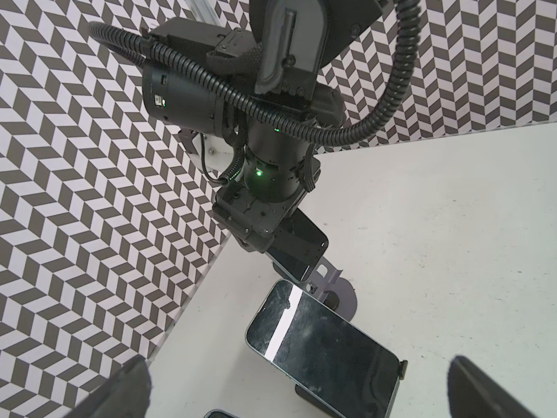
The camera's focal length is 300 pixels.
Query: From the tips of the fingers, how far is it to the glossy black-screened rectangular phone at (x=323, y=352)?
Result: Right now, the glossy black-screened rectangular phone at (x=323, y=352) is 220 mm from the gripper tips.
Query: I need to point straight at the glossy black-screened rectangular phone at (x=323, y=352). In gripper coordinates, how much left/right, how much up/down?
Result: The alignment correction needed for the glossy black-screened rectangular phone at (x=323, y=352) in the tool frame is 33 mm right and 168 mm down.
